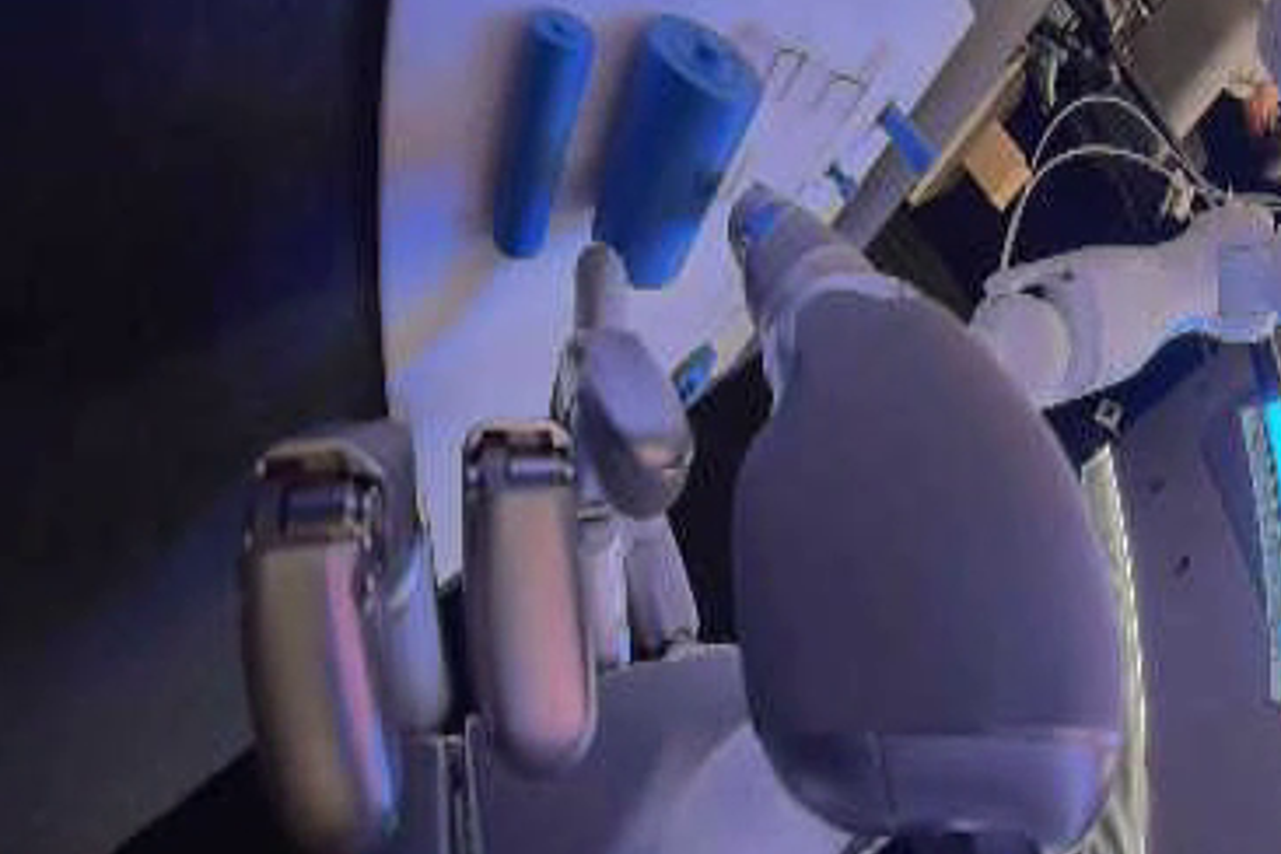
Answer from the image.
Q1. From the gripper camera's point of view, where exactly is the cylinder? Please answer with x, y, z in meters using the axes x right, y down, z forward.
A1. [-0.007, -0.045, 0.109]

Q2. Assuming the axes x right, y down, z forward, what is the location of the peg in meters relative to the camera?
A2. [-0.034, -0.042, 0.088]

